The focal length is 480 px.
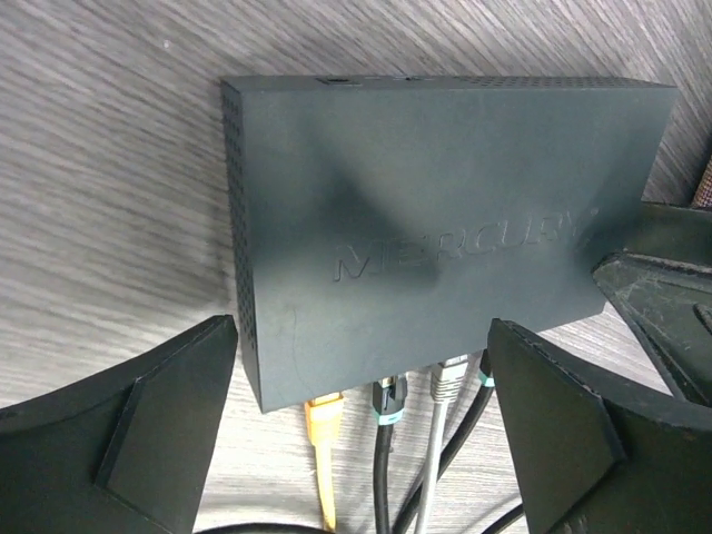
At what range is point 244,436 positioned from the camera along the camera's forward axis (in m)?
0.191

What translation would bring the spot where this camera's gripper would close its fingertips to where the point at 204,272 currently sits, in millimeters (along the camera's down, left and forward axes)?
(-17, 49, 3)

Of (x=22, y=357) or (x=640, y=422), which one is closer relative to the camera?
(x=640, y=422)

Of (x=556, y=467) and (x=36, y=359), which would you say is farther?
(x=36, y=359)

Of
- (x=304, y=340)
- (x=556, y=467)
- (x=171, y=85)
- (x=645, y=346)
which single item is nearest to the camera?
(x=556, y=467)

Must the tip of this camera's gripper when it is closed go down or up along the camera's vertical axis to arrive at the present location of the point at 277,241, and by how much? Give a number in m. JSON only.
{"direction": "up", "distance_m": 0.025}

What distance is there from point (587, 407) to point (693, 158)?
0.704 feet

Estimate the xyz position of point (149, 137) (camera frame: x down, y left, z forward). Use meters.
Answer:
(-0.034, 0.055, 0.129)

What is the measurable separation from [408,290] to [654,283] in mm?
90

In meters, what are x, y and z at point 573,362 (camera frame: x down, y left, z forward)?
(0.021, -0.047, 0.103)

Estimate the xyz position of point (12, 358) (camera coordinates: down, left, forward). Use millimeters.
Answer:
(26, 99, 140)

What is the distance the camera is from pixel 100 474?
0.250ft

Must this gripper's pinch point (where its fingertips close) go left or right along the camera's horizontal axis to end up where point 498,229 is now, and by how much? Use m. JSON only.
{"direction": "right", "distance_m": 0.047}

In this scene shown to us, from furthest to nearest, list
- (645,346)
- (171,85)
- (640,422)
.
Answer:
(645,346) > (171,85) > (640,422)

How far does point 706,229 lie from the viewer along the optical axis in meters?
0.198

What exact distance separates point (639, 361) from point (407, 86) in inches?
10.79

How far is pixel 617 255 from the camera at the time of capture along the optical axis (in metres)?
0.180

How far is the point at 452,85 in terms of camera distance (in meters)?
0.136

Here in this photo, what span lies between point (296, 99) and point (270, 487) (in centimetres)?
17.1

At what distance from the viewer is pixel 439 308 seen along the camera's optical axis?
0.546 feet

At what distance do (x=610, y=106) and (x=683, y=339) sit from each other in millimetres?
88

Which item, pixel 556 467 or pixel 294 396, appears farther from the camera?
pixel 294 396

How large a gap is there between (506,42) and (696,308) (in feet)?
0.370

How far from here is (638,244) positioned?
0.213 m

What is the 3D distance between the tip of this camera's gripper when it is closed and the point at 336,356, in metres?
0.014

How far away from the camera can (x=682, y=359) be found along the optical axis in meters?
0.173

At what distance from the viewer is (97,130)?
123mm
